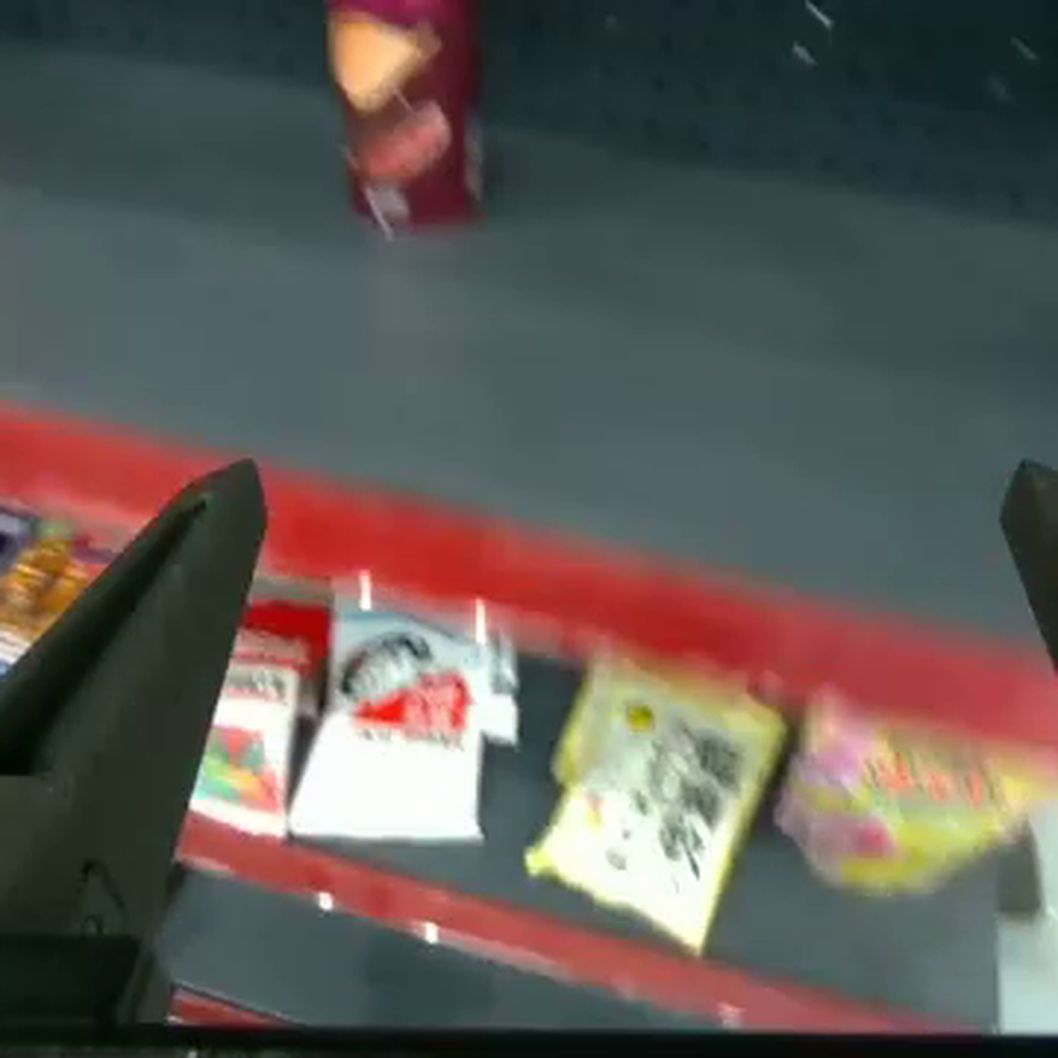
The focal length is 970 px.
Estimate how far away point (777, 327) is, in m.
0.452
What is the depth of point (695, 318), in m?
0.452
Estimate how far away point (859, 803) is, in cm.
64.6
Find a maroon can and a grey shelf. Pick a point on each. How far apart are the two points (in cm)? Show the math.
Maroon can: at (404, 107), depth ≈ 42.7 cm
Grey shelf: at (797, 324), depth ≈ 45.3 cm
Offset in the image plane ≈ 20.1 cm
Depth offset = 45.3 - 42.7 = 2.6 cm
Straight-line distance = sqrt(offset in the image plane^2 + depth offset^2) = sqrt(20.1^2 + 2.6^2) = 20.3 cm
